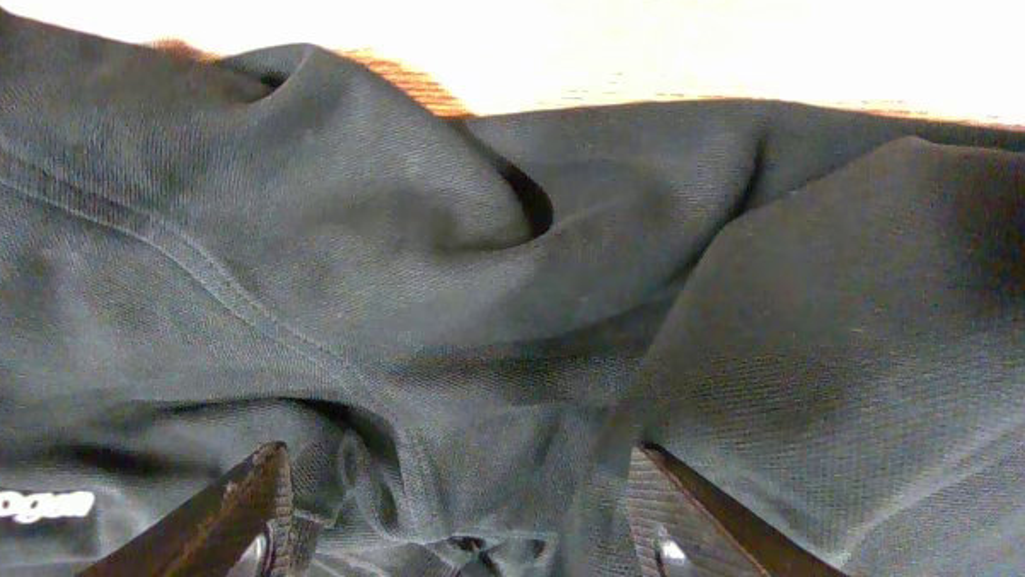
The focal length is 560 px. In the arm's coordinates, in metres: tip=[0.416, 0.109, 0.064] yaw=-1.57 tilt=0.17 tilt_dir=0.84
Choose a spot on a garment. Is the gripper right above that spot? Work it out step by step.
Garment: pixel (261, 260)
Spot straight below the gripper: (499, 341)
Offset right in the image ≈ -0.060 m
Offset up in the image ≈ 0.021 m
Image right, in the arm's axes = (cos(yaw), sin(yaw)) = (cos(-1.57), sin(-1.57)) = (0.001, -1.000)
Image up, in the arm's axes = (-sin(yaw), cos(yaw)) = (1.000, 0.001)
Move = offset right × image right + offset up × image up = -0.060 × (0.001, -1.000) + 0.021 × (1.000, 0.001) = (0.021, 0.060) m
New position = tip + move = (0.416, 0.109) + (0.021, 0.060) = (0.437, 0.169) m
Distance to move = √(0.021² + 0.060²) = 0.064 m
Lined up (within 0.02 m)? 0.064 ≥ 0.02, so no
